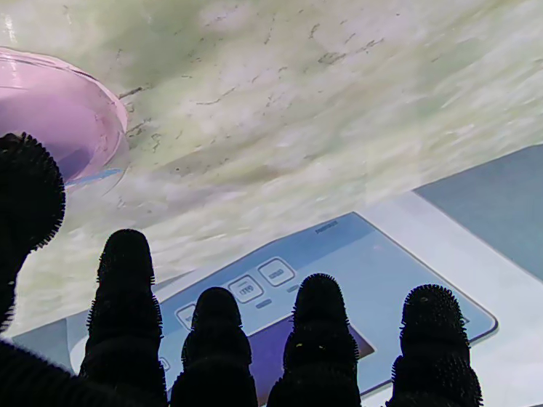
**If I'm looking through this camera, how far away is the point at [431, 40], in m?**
approx. 0.177 m

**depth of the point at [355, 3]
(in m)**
approx. 0.139 m

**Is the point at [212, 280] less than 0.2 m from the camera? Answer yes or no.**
no

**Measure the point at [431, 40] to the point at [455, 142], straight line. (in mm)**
approx. 158 mm

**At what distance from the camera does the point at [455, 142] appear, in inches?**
approx. 12.5 in

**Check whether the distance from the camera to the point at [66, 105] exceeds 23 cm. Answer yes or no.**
no

